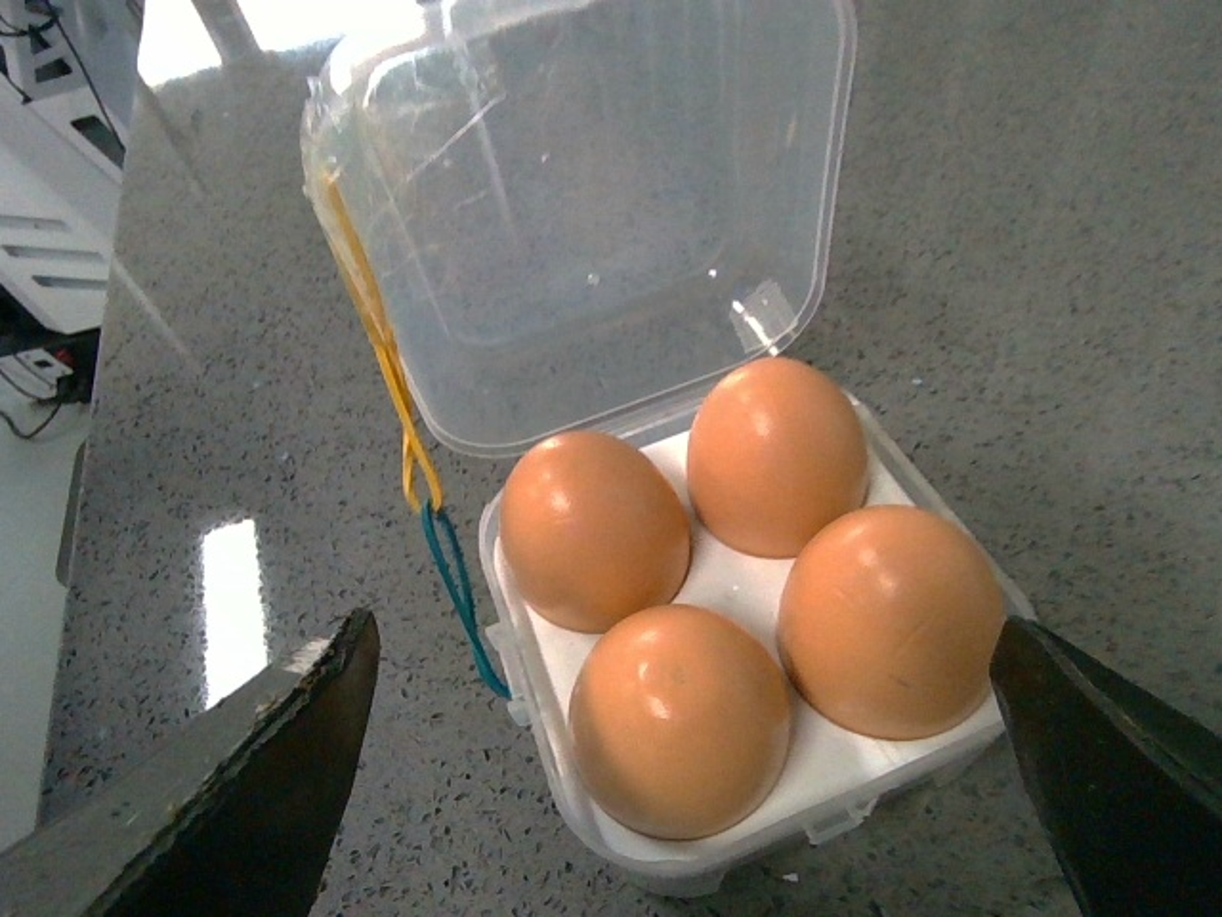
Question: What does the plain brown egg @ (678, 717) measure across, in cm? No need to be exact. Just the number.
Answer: 4

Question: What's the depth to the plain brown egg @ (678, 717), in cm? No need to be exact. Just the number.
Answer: 13

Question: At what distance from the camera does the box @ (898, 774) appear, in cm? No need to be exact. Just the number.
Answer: 14

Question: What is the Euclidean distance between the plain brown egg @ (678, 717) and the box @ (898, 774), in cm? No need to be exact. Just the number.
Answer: 5

